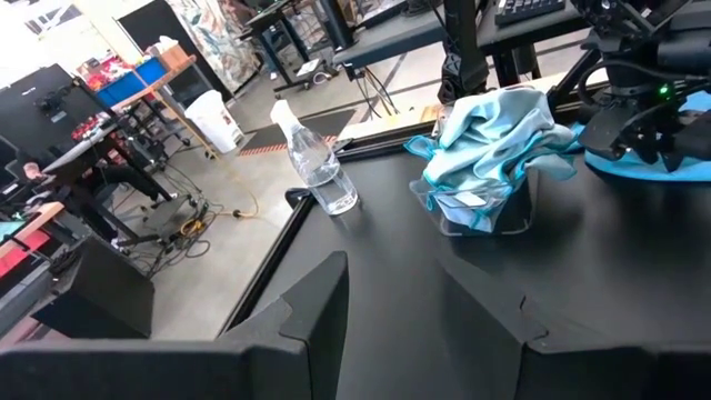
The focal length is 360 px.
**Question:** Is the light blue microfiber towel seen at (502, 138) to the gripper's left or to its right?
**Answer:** Right.

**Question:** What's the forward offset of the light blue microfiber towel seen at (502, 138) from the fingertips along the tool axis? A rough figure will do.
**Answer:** 39 centimetres.

